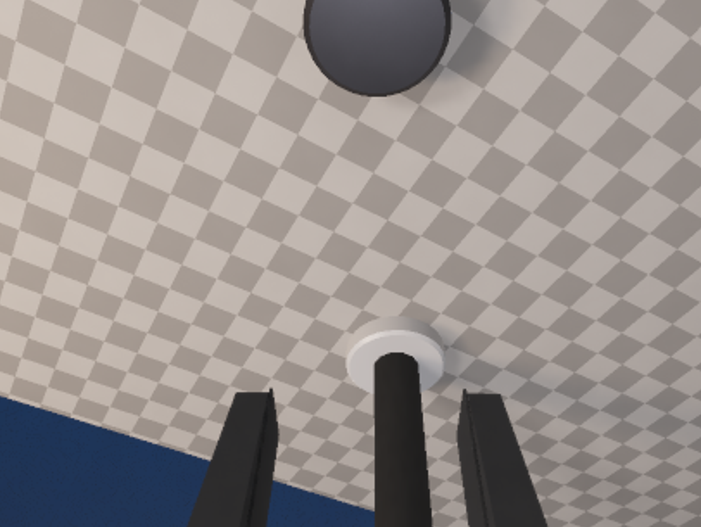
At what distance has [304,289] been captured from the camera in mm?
511

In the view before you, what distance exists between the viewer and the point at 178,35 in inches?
14.89

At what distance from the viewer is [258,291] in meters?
0.514

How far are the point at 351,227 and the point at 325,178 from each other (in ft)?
0.156

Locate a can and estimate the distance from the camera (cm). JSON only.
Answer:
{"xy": [377, 16], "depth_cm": 33.4}

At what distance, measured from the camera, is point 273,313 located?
0.530 meters

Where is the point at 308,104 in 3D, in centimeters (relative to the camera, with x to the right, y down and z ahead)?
(-2.9, -10.8, 40.6)

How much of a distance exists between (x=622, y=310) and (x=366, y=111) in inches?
11.37

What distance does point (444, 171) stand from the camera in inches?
17.17

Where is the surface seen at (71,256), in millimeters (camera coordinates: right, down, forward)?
(-227, -6, 494)

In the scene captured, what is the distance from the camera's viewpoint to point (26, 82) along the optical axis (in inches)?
15.77

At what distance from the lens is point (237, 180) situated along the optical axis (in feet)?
1.460

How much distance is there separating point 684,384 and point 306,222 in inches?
15.84

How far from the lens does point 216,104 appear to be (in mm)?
407

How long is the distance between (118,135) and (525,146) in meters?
0.287
